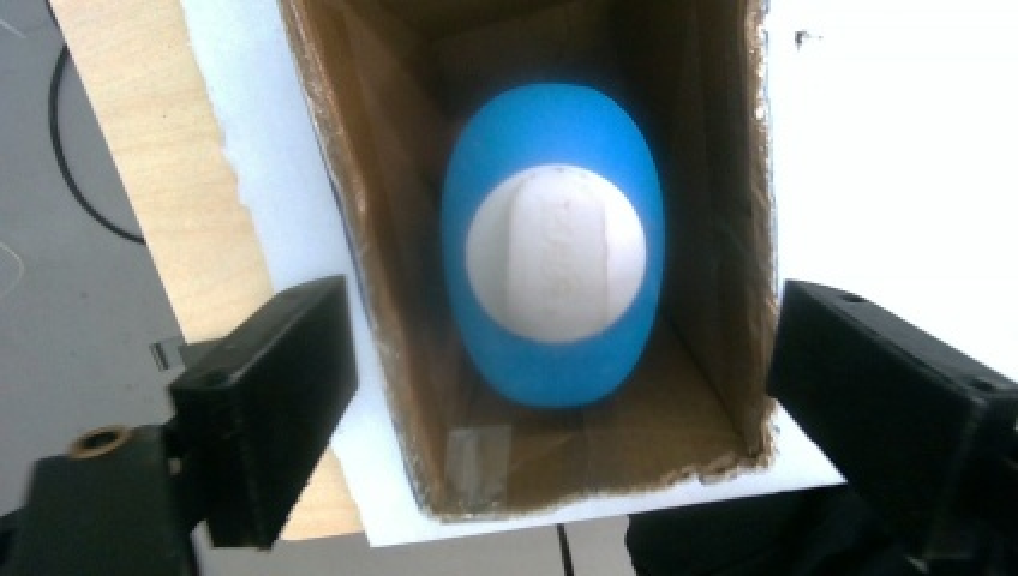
width across the white cap: 32 mm
proximity winner the box vs the white cap: the white cap
Euclidean the white cap near (555, 253)–the box near (382, 289): 58 mm
